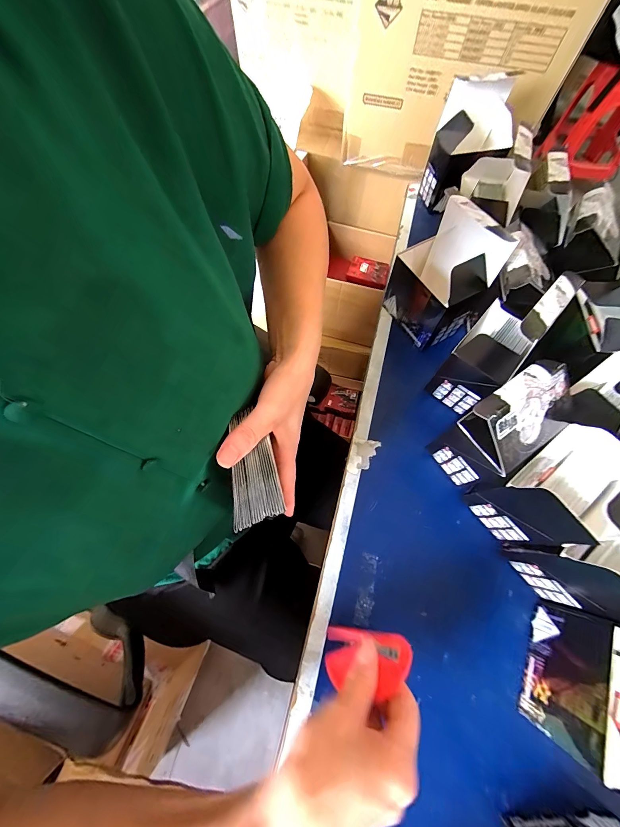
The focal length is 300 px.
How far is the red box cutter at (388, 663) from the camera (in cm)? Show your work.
Opposite edges: (324, 662), (412, 662)
True span across the line of sight: about 7.5 cm
Apparent span = 412 - 324 = 88 px
Depth = focal length * true span / apparent span = 300 * 7.5 / 88 = 25.6 cm
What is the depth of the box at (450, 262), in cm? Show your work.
Opposite edges: (493, 219), (403, 329)
True span across the line of sight: about 18.9 cm
Apparent span = sqrt((493 - 403)^2 + (329 - 219)^2) = 142 px
Depth = focal length * true span / apparent span = 300 * 18.9 / 142 = 39.9 cm
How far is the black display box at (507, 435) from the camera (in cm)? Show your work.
Opposite edges: (450, 479), (567, 374)
True span across the line of sight: about 17.5 cm
Apparent span = sqrt((567 - 450)^2 + (479 - 374)^2) = 157 px
Depth = focal length * true span / apparent span = 300 * 17.5 / 157 = 33.4 cm
